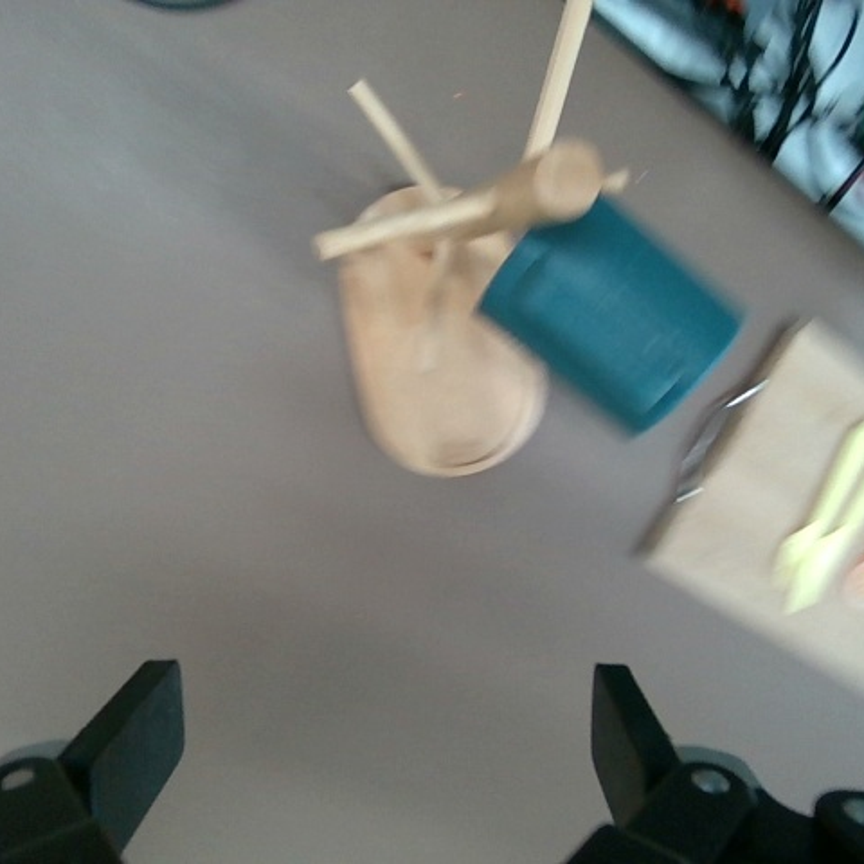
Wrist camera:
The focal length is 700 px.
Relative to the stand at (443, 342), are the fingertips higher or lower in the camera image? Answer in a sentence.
The fingertips are lower in the camera image.

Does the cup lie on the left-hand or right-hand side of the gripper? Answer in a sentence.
In this image, the cup sits on the gripper's right.

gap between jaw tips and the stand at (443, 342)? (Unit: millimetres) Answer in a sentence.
Right now, the stand is 384 millimeters from the gripper tips.

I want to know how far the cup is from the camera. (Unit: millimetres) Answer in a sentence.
In camera coordinates, the cup has a depth of 278 millimeters.

